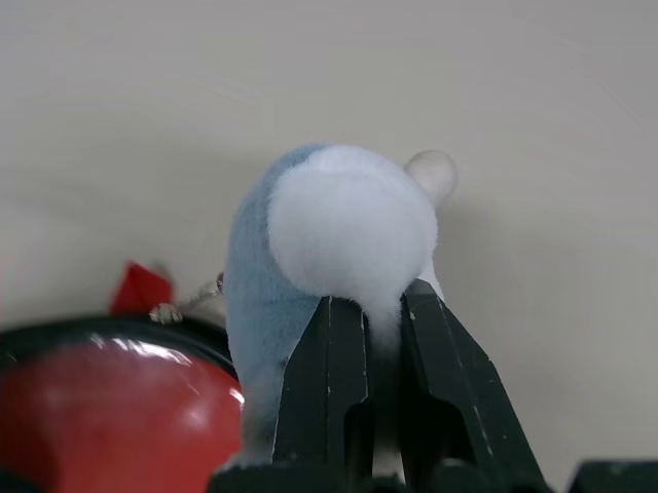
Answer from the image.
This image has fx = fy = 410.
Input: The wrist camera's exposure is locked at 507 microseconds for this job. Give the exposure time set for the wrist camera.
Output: 507 microseconds.
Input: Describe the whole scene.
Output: Dark gripper fingers hold a light blue and white plush toy in front of a plain, pale surface. At the lower left is a shiny red, rounded object with a black rim, and a small red piece and a short silvery chain or cord can be seen near it.
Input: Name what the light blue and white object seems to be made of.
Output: Soft, fuzzy plush fabric.
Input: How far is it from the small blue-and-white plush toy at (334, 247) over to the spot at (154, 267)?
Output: 132 millimeters
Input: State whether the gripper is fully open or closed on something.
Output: The gripper is closed on a soft toy.
